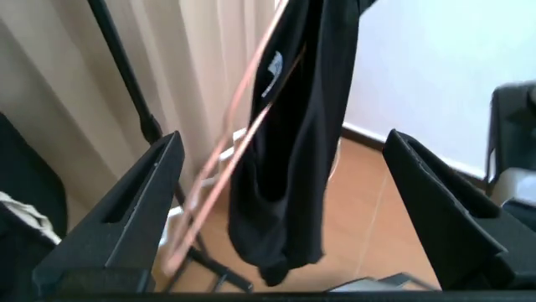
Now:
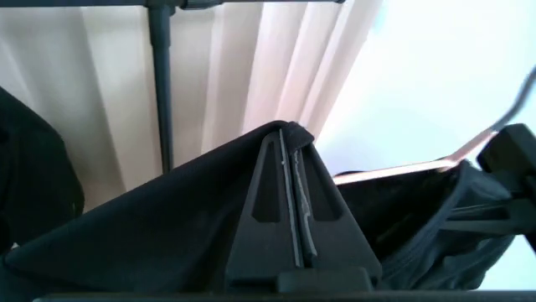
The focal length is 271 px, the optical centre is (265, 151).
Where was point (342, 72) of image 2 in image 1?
out of view
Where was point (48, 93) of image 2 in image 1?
out of view
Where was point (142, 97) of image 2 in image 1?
[73, 49]
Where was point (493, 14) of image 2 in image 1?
out of view
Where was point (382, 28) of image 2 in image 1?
out of view
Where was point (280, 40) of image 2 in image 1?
out of view
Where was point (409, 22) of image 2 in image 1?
out of view
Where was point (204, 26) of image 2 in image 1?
out of view
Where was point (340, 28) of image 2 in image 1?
out of view
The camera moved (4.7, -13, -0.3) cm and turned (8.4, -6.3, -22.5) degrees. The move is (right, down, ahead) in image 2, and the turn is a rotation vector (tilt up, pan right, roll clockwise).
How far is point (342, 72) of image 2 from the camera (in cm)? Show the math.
Match in image 1: out of view, so can't triangulate
Depth ≈ 105.4 cm
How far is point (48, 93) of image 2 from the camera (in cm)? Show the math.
Match in image 1: out of view, so can't triangulate
Depth ≈ 49.6 cm
